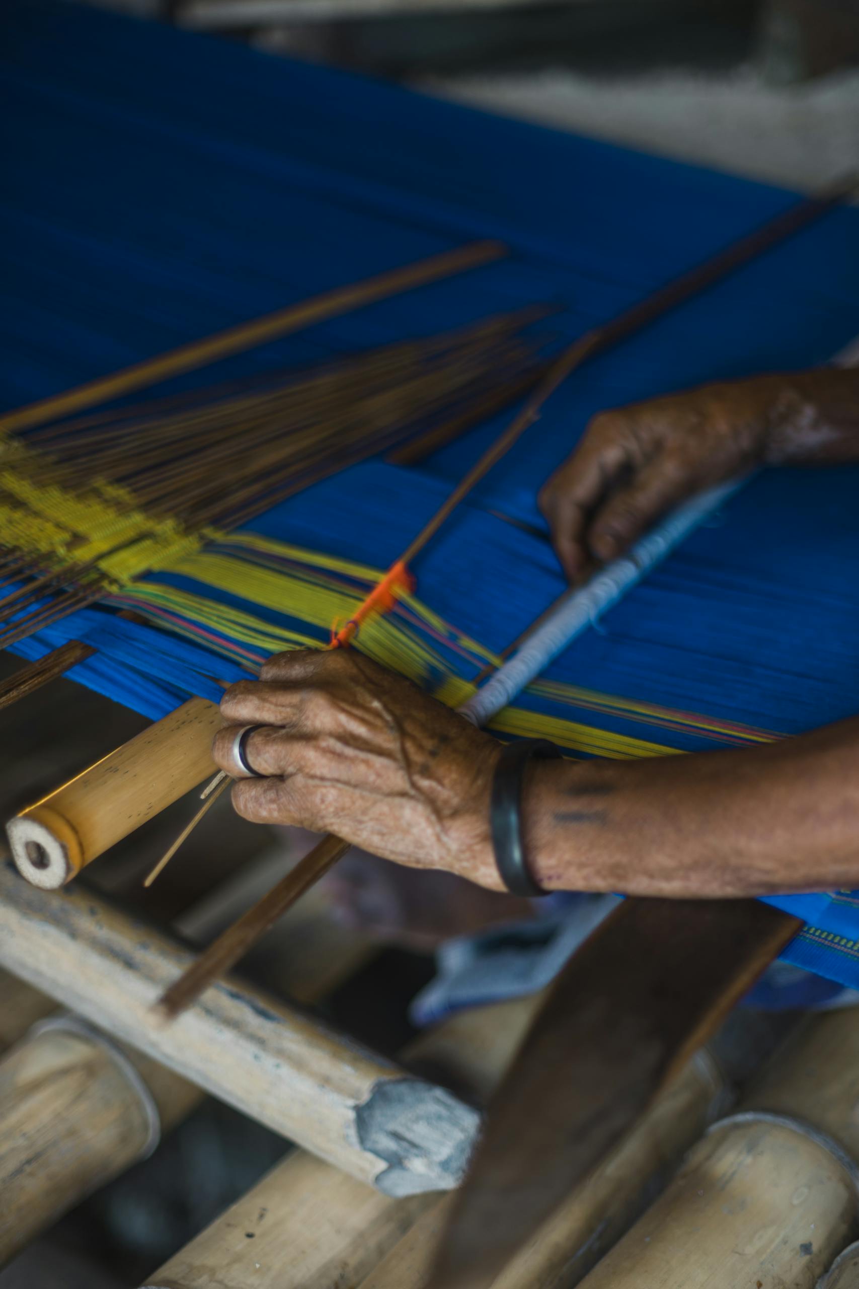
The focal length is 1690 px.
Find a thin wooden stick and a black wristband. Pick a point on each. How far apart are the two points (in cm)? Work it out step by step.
Thin wooden stick: pixel (251, 927), depth ≈ 63.8 cm
Black wristband: pixel (513, 812), depth ≈ 68.7 cm
Offset across the image ≈ 10.8 cm
Depth offset = 68.7 − 63.8 = 4.9 cm
Total distance = √(offset across the image² + depth offset²) = √(10.8² + 4.9²) = 11.9 cm
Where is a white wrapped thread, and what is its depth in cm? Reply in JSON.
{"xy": [590, 604], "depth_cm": 85.2}
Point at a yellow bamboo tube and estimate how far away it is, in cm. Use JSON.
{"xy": [115, 797], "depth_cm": 69.9}
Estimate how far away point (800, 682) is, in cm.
81.1
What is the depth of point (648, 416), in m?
0.94
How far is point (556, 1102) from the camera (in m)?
0.62
